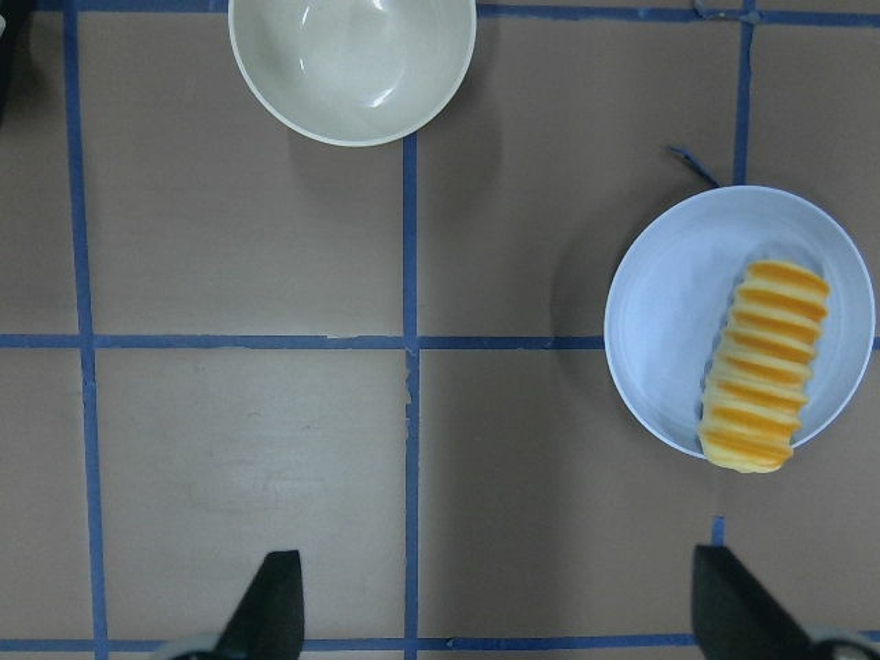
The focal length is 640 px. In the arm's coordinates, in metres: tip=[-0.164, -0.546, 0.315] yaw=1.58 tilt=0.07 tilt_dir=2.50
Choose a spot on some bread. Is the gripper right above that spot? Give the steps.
Bread: pixel (762, 363)
Where the gripper would land: (446, 383)
Offset right in the image: about 0.215 m
Offset up in the image: about 0.015 m
Image right, in the arm's axes = (cos(yaw), sin(yaw)) = (cos(1.58), sin(1.58)) = (-0.009, 1.000)
Image up, in the arm's axes = (-sin(yaw), cos(yaw)) = (-1.000, -0.009)
Move = offset right * image right + offset up * image up = 0.215 * (-0.009, 1.000) + 0.015 * (-1.000, -0.009) = (-0.017, 0.215) m
Goal = tip + move = (-0.164, -0.546) + (-0.017, 0.215) = (-0.181, -0.331) m
Length of the move = sqrt((-0.017)^2 + 0.215^2) = 0.216 m
Lined up (within 0.02 m)? 0.216 >= 0.02, so no
